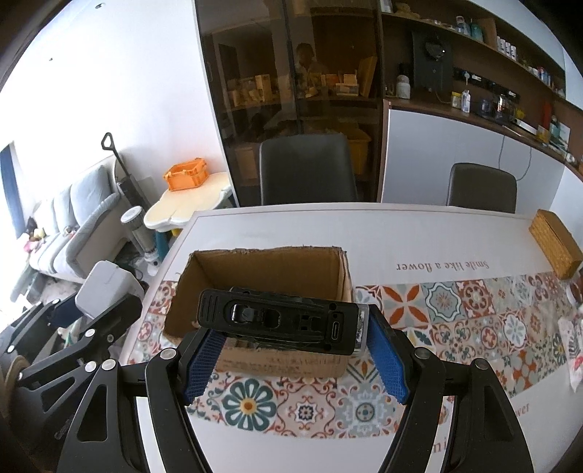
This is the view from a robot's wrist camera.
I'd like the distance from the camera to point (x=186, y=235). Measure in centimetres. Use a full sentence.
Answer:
The z-distance from the camera to point (x=186, y=235) is 62.7 centimetres.
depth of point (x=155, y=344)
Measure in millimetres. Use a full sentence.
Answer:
From the viewpoint of this photo, point (x=155, y=344) is 377 millimetres away.
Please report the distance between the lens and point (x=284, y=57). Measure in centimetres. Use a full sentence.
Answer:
Point (x=284, y=57) has a depth from the camera of 79.1 centimetres.
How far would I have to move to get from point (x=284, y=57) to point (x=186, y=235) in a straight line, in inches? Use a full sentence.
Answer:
The real-world distance between point (x=284, y=57) and point (x=186, y=235) is approximately 37.5 inches.
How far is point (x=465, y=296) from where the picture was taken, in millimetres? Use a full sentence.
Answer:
The distance from the camera to point (x=465, y=296) is 378 millimetres.
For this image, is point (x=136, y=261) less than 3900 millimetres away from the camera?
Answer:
yes
